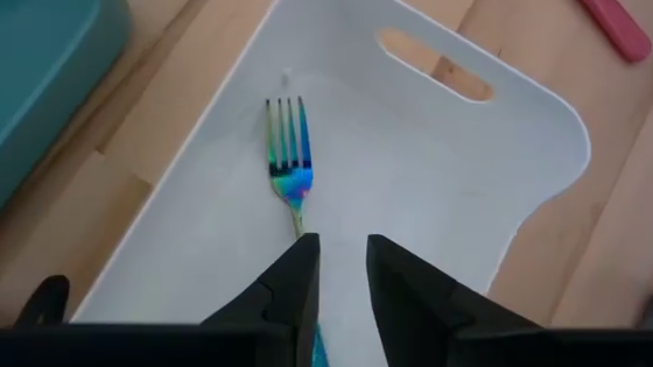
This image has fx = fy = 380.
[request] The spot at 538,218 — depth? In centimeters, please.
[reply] 24.4
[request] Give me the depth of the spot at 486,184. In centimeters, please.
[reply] 23.9
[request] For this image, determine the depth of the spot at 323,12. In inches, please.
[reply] 6.6
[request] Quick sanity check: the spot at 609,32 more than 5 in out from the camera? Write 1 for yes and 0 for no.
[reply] 1
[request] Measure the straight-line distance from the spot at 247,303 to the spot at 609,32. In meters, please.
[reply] 0.310
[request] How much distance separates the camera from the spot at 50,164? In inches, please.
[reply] 7.8
